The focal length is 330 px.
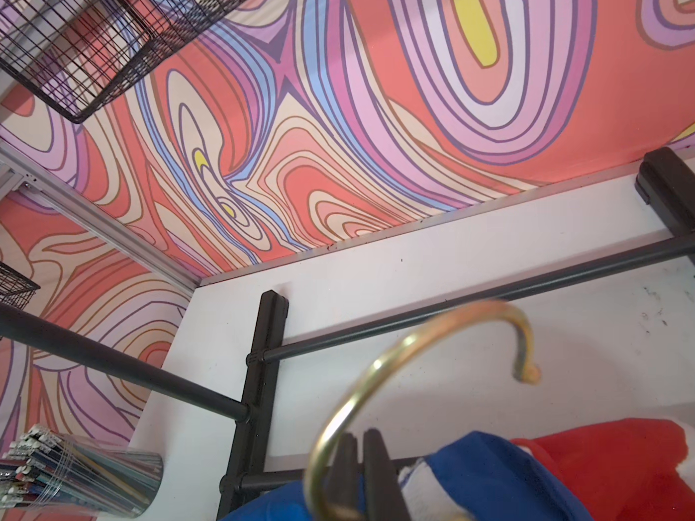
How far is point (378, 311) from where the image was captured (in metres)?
0.498

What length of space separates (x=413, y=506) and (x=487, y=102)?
42.4cm

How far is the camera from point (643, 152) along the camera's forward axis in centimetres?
41.6

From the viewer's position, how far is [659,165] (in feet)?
1.161

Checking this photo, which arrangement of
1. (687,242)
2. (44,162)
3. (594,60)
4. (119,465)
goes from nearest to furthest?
(687,242) < (594,60) < (119,465) < (44,162)

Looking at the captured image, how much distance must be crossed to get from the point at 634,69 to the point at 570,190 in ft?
0.461

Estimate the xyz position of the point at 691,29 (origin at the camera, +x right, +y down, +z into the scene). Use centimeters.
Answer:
(34.4, -21.5, 32.0)

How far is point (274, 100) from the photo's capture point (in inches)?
18.27

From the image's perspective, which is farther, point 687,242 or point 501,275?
point 501,275

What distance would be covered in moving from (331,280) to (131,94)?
39.4cm

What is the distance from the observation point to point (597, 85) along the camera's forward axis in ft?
1.224

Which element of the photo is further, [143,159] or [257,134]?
[143,159]

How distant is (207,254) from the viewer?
0.768 metres

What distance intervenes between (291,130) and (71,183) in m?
0.471

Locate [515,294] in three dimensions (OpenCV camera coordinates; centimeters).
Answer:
(19.4, 3.7, 37.8)

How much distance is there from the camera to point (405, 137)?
47.2 centimetres

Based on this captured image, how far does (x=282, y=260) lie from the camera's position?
2.350ft

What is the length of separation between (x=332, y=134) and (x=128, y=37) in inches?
10.87

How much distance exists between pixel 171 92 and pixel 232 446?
46.7 cm

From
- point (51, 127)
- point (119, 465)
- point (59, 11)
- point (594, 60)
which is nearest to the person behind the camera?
point (594, 60)

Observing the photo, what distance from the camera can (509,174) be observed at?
18.93 inches

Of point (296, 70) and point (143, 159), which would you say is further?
point (143, 159)

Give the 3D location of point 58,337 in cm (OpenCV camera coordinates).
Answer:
(-26.3, 6.5, 31.5)
